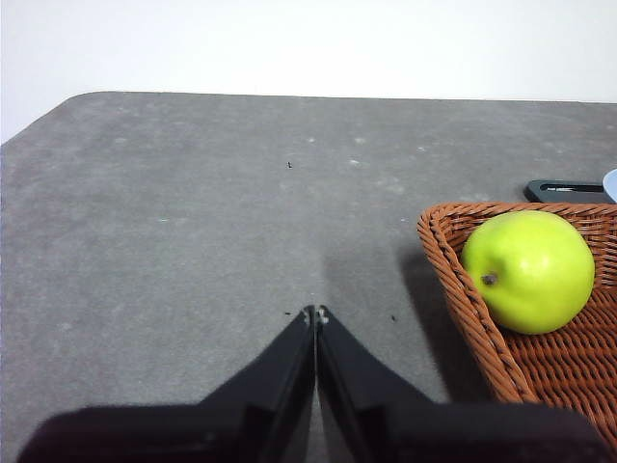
Q1. Need to know the nearer one: point column 600, row 249 or point column 250, row 145.
A1. point column 600, row 249

Q2. How far is point column 252, row 399 from where the picture was taken? I need it in cm.
A2. 8.0

Q3. Estimate depth: point column 527, row 125. I need it in cm.
A3. 66.7

Q4. camera to point column 12, row 34 longer than camera to point column 329, row 300?
A4. Yes

Q5. 100 centimetres — is point column 341, row 14 closer than that to the camera?
A5. Yes

